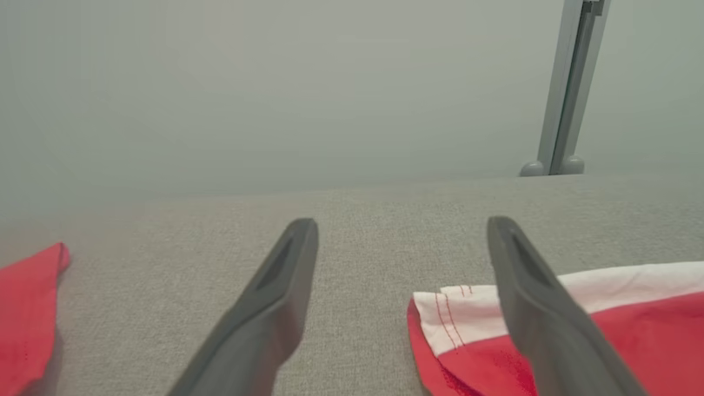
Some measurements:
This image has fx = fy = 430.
Question: Find the distance between the post at 579,42 and the camera.
Answer: About 614 millimeters.

Question: Find the distance between the surface at 659,141 and the camera.
Answer: About 690 millimeters.

Question: Find the distance between the surface at 575,56 and the camera.
Answer: About 626 millimeters.

